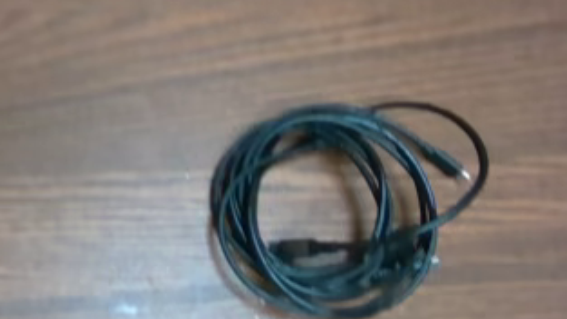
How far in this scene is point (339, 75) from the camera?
0.435 meters

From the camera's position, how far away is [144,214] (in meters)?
0.343

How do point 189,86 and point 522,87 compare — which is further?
point 522,87

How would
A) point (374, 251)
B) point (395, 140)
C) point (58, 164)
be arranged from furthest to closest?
point (395, 140), point (374, 251), point (58, 164)

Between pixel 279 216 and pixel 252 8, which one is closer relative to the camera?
pixel 279 216

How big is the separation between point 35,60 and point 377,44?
24.7cm

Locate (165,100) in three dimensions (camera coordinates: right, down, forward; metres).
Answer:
(-0.077, -0.039, 0.380)

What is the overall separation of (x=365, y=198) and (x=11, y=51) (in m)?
0.248

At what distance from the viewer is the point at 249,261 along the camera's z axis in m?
0.348

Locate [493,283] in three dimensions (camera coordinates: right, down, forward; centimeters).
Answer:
(13.2, 8.1, 40.7)

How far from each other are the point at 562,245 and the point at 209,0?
0.969 feet

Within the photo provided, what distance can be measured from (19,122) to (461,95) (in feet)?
1.030

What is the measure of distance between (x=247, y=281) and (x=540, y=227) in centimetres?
21.6

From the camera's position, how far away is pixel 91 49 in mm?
376

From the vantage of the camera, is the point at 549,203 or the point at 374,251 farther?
the point at 549,203

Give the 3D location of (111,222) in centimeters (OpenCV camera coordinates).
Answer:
(-10.1, 3.7, 33.4)

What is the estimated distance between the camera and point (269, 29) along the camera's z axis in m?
0.431

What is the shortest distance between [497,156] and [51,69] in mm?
314

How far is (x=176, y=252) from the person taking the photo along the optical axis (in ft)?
1.120

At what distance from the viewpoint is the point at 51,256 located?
1.031ft

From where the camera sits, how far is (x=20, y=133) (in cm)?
33.6

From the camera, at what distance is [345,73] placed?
0.437 m

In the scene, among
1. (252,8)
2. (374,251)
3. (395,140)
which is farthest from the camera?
(252,8)
